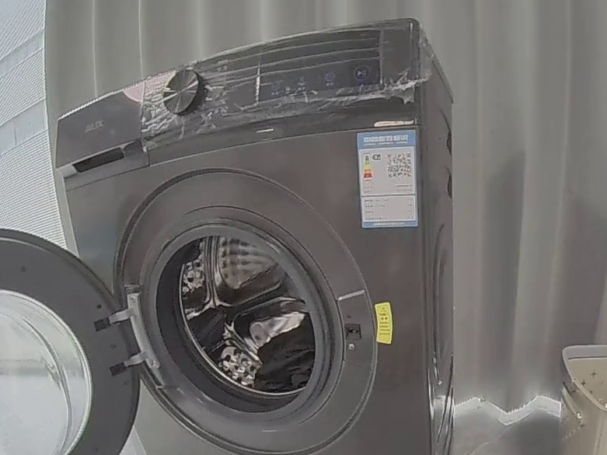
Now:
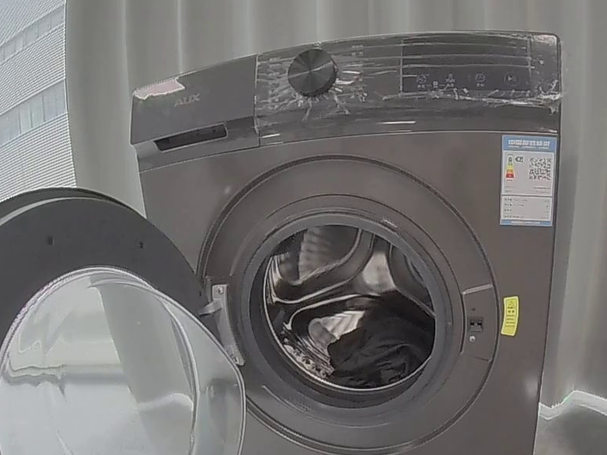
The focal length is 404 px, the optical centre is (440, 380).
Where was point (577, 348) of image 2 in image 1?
[538, 353]
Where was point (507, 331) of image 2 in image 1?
[383, 339]
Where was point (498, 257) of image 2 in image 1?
[365, 261]
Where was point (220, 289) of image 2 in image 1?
[133, 298]
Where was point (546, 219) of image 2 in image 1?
[410, 219]
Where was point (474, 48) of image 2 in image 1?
[326, 47]
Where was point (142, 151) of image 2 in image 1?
[65, 173]
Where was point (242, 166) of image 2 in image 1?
[139, 183]
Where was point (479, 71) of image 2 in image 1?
[330, 70]
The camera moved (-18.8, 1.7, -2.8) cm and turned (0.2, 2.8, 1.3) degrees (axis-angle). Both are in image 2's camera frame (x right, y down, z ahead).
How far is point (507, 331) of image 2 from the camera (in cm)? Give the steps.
Match in image 1: (383, 339)
Lens distortion: small
Corrected for the turn = (383, 339) rotated by (-0.2, -2.8, -1.3) degrees = (362, 342)
Shift in x = 362 - 507 = -145 px
Pixels from centre = 362 - 440 = -78 px
Depth = (focal length · move right - pixels from centre · move ahead) / shift = (404 · (-18.8) - (-78) · (-2.8)) / (-145) = (-7595.2 - 218.4) / (-145) = -7813.6 / (-145) = 53.9 cm
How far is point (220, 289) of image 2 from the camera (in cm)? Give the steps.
Match in image 1: (133, 298)
Lens distortion: too large to triangulate
Depth by eye ≈ 54.1 cm
